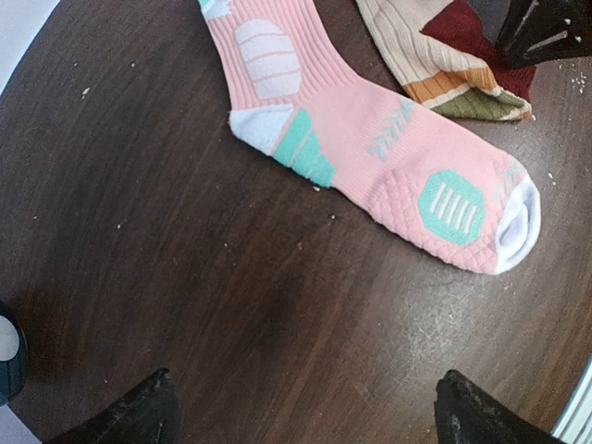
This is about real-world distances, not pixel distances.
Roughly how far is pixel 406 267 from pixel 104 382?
257mm

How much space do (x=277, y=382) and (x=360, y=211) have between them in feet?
0.425

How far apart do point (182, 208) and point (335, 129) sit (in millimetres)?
120

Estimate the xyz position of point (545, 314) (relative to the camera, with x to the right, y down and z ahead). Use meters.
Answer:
(0.190, 0.065, 0.189)

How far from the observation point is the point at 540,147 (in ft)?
0.652

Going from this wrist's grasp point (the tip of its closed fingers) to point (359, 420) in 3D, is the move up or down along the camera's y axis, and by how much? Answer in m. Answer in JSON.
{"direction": "down", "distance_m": 0.082}

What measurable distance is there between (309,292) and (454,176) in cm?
12.4

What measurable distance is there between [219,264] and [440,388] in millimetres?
158

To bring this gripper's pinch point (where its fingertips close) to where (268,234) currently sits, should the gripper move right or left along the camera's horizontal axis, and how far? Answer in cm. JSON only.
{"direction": "left", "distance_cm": 2.4}

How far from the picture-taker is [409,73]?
7.95 inches

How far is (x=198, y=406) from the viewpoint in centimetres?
19.9

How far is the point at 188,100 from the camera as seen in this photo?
216mm

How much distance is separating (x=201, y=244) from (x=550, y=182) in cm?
27.6

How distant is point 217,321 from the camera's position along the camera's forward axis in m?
0.203

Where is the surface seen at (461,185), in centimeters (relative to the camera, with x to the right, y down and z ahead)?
(10.5, -3.1, 19.0)

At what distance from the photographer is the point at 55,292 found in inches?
8.33

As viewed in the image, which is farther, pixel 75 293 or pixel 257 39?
pixel 75 293

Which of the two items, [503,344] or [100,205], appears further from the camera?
[100,205]

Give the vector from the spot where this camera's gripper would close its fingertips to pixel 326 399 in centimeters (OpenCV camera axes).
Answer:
(1.5, 6.3, 10.2)

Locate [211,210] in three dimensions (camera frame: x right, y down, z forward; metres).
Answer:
(-0.064, -0.014, 0.208)

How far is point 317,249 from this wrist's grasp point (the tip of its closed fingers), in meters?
0.117

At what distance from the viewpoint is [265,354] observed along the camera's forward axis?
0.199 m

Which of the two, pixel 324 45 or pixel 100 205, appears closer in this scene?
pixel 324 45

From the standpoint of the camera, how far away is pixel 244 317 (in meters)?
0.202

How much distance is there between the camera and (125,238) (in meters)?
0.211
